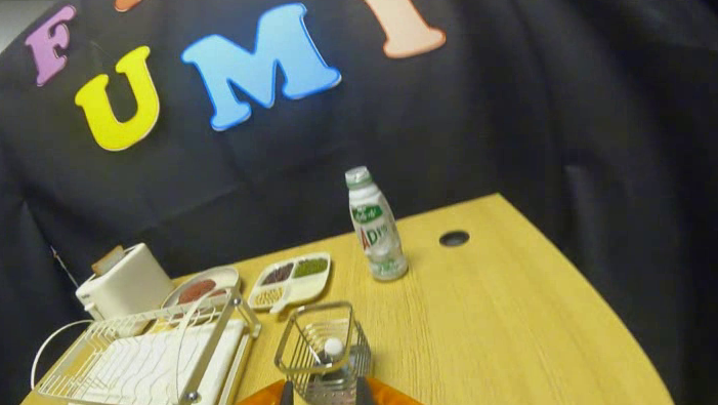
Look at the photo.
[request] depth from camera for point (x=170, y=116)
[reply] 75.6 cm
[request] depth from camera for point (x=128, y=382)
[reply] 38.1 cm
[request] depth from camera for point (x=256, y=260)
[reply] 77.4 cm
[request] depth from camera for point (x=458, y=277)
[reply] 48.8 cm
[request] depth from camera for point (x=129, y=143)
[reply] 76.5 cm
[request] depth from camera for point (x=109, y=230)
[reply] 81.3 cm
